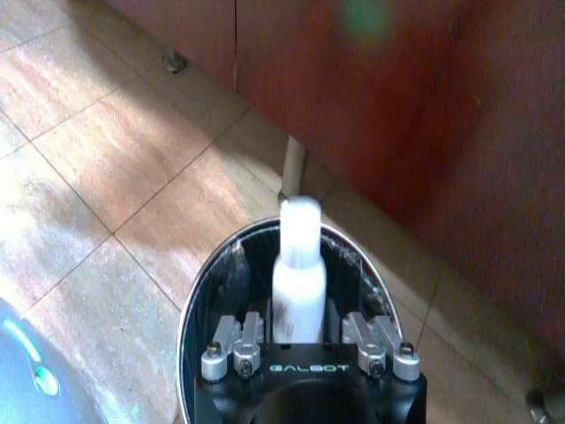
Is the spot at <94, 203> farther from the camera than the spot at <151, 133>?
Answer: No.
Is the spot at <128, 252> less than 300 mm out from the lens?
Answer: No.
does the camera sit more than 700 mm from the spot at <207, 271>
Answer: No.
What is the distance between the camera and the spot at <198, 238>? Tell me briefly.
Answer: It's roughly 620 mm from the lens.
